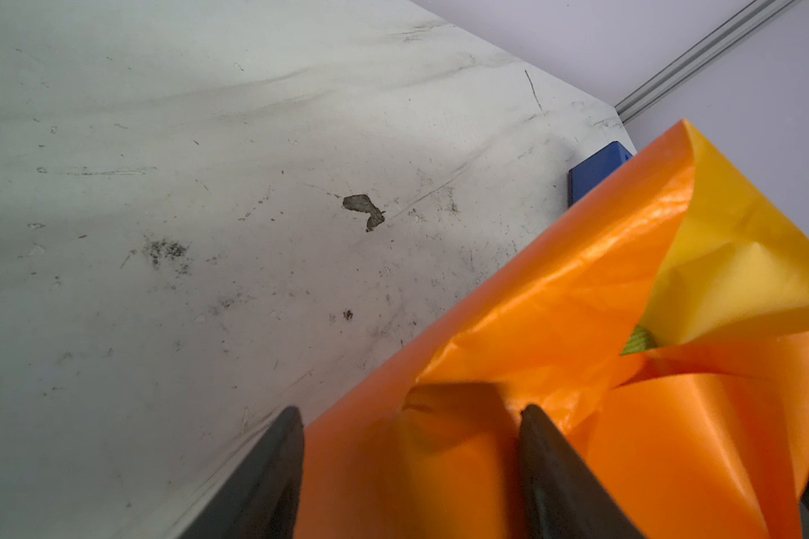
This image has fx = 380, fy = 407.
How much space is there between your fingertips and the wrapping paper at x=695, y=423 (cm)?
8.5
